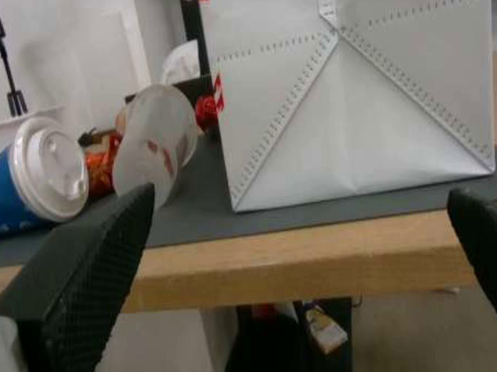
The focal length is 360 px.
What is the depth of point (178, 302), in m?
0.234
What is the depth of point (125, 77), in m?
0.872
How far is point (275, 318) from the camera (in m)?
1.329
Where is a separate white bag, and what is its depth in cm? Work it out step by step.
Pixel: (347, 23)
Endpoints: (210, 62), (490, 52)
Size in pixels = √((490 − 210)² + (62 − 52)²) = 280 px
Actual size ≈ 18.9 cm
Depth = focal length × actual size ÷ size in pixels = 360 × 18.9 ÷ 280 = 24.3 cm
